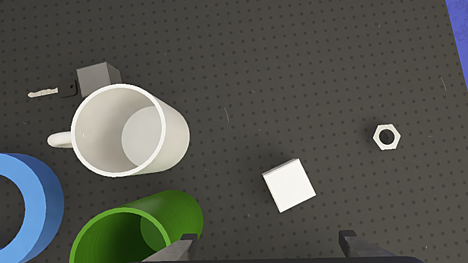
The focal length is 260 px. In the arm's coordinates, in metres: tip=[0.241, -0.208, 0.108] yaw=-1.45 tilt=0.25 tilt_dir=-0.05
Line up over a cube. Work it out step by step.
Cube: at (288, 184)
Going straight down, the gripper lands at: (261, 199)
Error right in the picture ≈ 0.025 m
Error up in the picture ≈ 0.018 m
Picture right, in the arm's axes = (cos(yaw), sin(yaw)) = (cos(-1.45), sin(-1.45)) = (0.121, -0.993)
Picture up, in the arm's axes = (-sin(yaw), cos(yaw)) = (0.993, 0.121)
Move = error right * picture right + error up * picture up = 0.025 * (0.121, -0.993) + 0.018 * (0.993, 0.121) = (0.021, -0.023) m
New position = tip + move = (0.241, -0.208) + (0.021, -0.023) = (0.262, -0.231) m
Length of the move = sqrt(0.021^2 + (-0.023)^2) = 0.031 m
Lined up before moving (within 0.02 m)? 0.031 >= 0.02, so no
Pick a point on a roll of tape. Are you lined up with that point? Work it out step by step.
Roll of tape: at (38, 209)
Going straight down, the gripper lands at: (261, 199)
Error right in the picture ≈ -0.210 m
Error up in the picture ≈ 0.002 m
Picture right, in the arm's axes = (cos(yaw), sin(yaw)) = (cos(-1.45), sin(-1.45)) = (0.121, -0.993)
Picture up, in the arm's axes = (-sin(yaw), cos(yaw)) = (0.993, 0.121)
Move = error right * picture right + error up * picture up = -0.210 * (0.121, -0.993) + 0.002 * (0.993, 0.121) = (-0.023, 0.209) m
New position = tip + move = (0.241, -0.208) + (-0.023, 0.209) = (0.218, 0.001) m
Length of the move = sqrt((-0.023)^2 + 0.209^2) = 0.210 m
Lined up (within 0.02 m)? 0.210 >= 0.02, so no
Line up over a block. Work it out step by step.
Block: at (97, 78)
Going straight down, the gripper lands at: (261, 199)
Error right in the picture ≈ -0.159 m
Error up in the picture ≈ 0.127 m
Picture right, in the arm's axes = (cos(yaw), sin(yaw)) = (cos(-1.45), sin(-1.45)) = (0.121, -0.993)
Picture up, in the arm's axes = (-sin(yaw), cos(yaw)) = (0.993, 0.121)
Move = error right * picture right + error up * picture up = -0.159 * (0.121, -0.993) + 0.127 * (0.993, 0.121) = (0.107, 0.173) m
New position = tip + move = (0.241, -0.208) + (0.107, 0.173) = (0.348, -0.035) m
Length of the move = sqrt(0.107^2 + 0.173^2) = 0.203 m
Lined up before moving (within 0.02 m)? 0.203 >= 0.02, so no
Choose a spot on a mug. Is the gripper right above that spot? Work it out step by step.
Mug: at (132, 234)
Going straight down, the gripper lands at: (261, 199)
Error right in the picture ≈ -0.123 m
Error up in the picture ≈ -0.024 m
Picture right, in the arm's axes = (cos(yaw), sin(yaw)) = (cos(-1.45), sin(-1.45)) = (0.121, -0.993)
Picture up, in the arm's axes = (-sin(yaw), cos(yaw)) = (0.993, 0.121)
Move = error right * picture right + error up * picture up = -0.123 * (0.121, -0.993) + (-0.024) * (0.993, 0.121) = (-0.039, 0.119) m
New position = tip + move = (0.241, -0.208) + (-0.039, 0.119) = (0.202, -0.089) m
Length of the move = sqrt((-0.039)^2 + 0.119^2) = 0.125 m
Lined up (within 0.02 m)? 0.125 >= 0.02, so no
